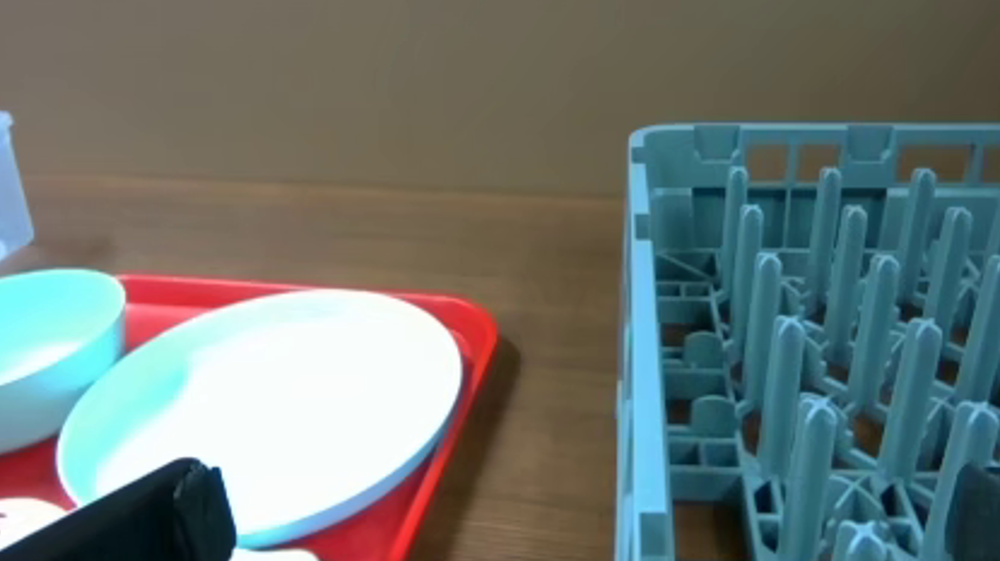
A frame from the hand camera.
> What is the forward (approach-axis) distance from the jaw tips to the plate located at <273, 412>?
24.6 centimetres
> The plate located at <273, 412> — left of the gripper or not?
yep
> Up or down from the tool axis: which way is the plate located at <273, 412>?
down
